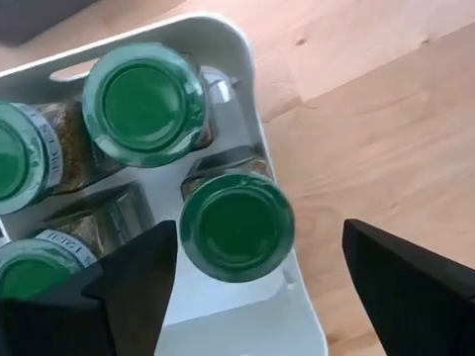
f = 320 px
To grasp the green-lidded jar at (146, 109), the gripper must open about 4.3 centimetres.
The vector from the green-lidded jar at (146, 109) to the green lid at (237, 217) has a length of 4.9 centimetres.
